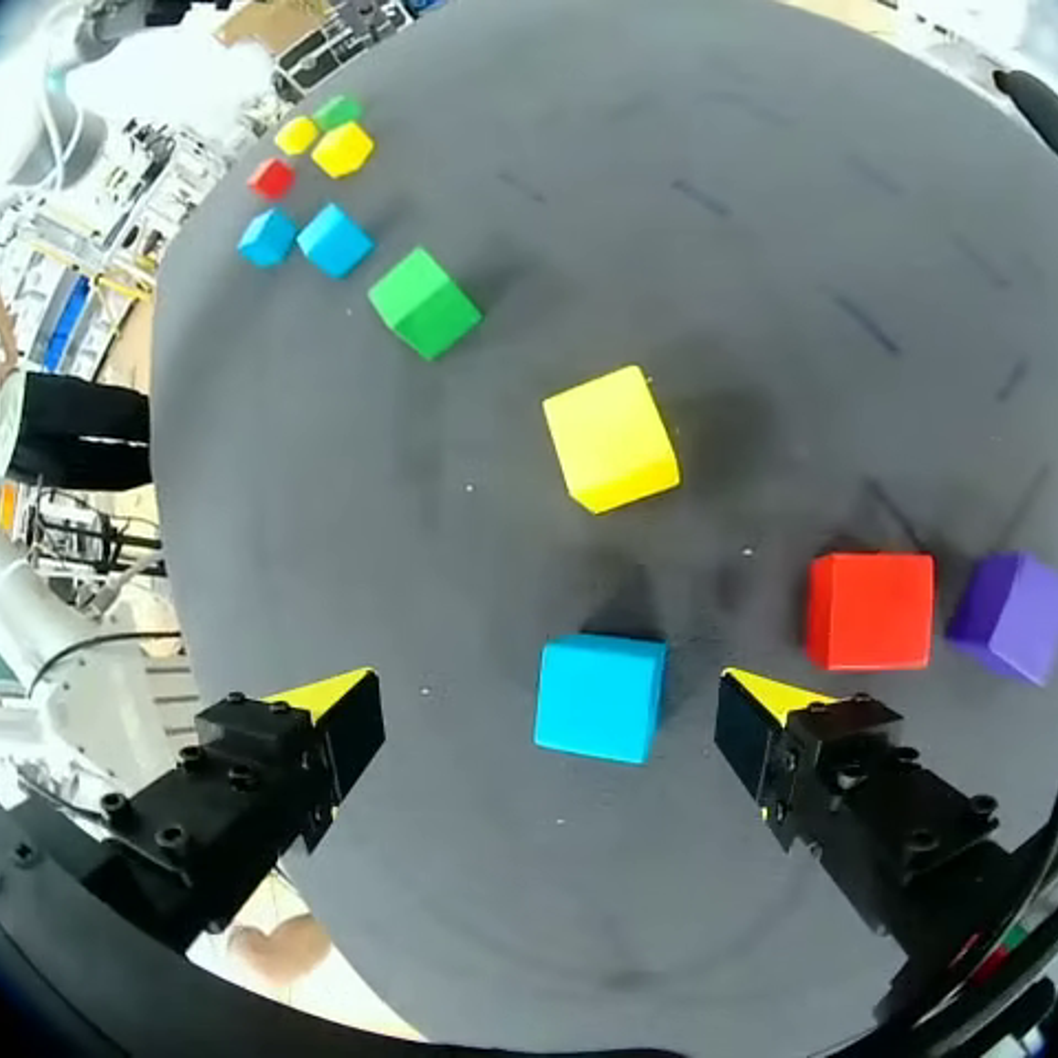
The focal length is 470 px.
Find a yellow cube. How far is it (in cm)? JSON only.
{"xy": [618, 457], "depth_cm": 12.2}
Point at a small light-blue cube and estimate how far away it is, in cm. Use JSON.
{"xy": [333, 241], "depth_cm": 19.6}
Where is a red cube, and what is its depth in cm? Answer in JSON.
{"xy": [871, 600], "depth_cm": 9.6}
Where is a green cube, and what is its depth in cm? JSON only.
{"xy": [415, 298], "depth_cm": 15.6}
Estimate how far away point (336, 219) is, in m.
0.19
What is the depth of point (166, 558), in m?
0.24
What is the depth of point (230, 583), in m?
0.21
